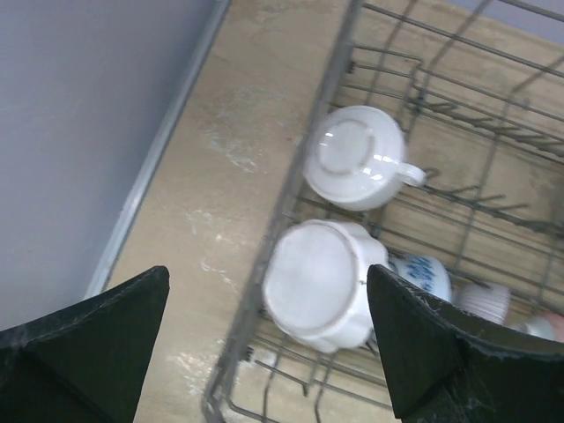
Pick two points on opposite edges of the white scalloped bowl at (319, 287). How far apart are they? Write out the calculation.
Physical span ≈ 12.3 cm
Edges: (307, 346), (340, 222)
Span in pixels = √((340 − 307)² + (346 − 222)²) = 128 px
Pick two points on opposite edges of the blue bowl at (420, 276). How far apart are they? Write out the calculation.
Physical span ≈ 6.4 cm
Edges: (392, 255), (451, 285)
Span in pixels = √((451 − 392)² + (285 − 255)²) = 66 px
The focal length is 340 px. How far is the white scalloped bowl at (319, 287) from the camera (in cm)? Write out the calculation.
Distance from the camera = focal length × physical span ÷ span in pixels = 340 × 12.3 ÷ 128 = 32.7 cm
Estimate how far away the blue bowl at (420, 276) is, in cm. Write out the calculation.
Distance from the camera = focal length × physical span ÷ span in pixels = 340 × 6.4 ÷ 66 = 33.0 cm
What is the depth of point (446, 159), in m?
0.463
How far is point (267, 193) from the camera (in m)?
0.454
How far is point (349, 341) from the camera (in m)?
0.323
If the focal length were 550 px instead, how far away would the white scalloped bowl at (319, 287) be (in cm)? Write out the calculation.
Distance from the camera = focal length × physical span ÷ span in pixels = 550 × 12.3 ÷ 128 = 52.9 cm
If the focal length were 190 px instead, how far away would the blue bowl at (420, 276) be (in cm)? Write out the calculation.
Distance from the camera = focal length × physical span ÷ span in pixels = 190 × 6.4 ÷ 66 = 18.4 cm
